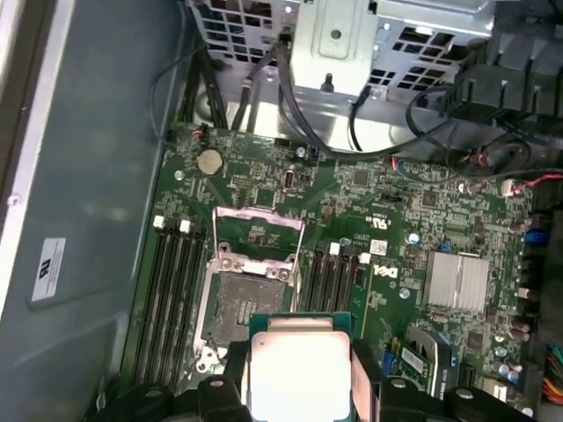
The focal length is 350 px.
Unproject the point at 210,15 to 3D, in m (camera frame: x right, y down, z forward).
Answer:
(-0.048, -0.139, 0.241)

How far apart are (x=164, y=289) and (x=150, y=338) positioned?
3.9 centimetres

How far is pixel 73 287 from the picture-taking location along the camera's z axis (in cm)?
19.2

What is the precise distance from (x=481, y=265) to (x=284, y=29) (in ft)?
0.755

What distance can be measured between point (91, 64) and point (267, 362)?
16.0 cm

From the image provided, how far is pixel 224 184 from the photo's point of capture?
283 millimetres

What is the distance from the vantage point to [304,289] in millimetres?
276

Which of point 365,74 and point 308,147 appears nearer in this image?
point 365,74

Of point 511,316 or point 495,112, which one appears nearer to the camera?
point 495,112

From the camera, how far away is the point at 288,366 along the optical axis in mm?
147

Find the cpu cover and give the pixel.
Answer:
[259, 213]

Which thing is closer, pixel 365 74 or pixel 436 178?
pixel 365 74

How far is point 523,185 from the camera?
0.924 ft

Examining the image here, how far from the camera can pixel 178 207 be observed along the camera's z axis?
28.2 centimetres

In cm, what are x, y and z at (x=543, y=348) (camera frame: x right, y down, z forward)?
(19.6, 10.0, 25.7)

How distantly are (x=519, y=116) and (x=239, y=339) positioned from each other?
0.249 m

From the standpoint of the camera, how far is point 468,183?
284mm

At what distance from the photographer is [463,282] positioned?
0.268m
